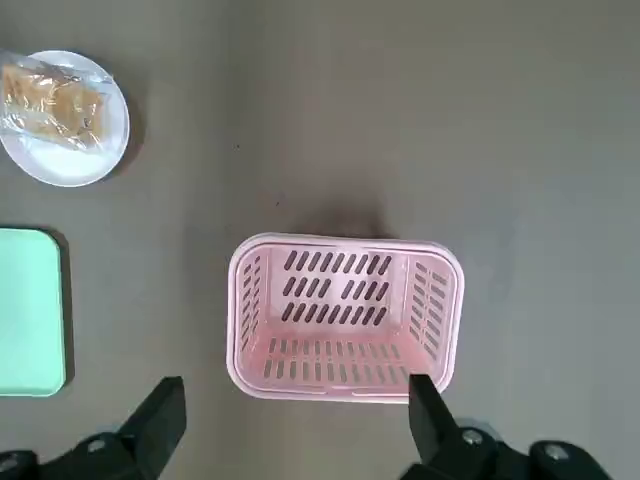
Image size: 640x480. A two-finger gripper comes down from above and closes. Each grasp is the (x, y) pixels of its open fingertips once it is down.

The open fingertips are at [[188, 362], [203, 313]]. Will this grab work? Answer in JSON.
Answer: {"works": false, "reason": "misses"}

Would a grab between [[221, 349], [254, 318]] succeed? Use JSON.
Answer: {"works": false, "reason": "off_balance"}

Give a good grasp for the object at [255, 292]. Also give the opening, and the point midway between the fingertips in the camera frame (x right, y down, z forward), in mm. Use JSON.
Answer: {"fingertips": [[336, 218], [341, 261]], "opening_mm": 55, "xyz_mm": [22, -2, 480]}

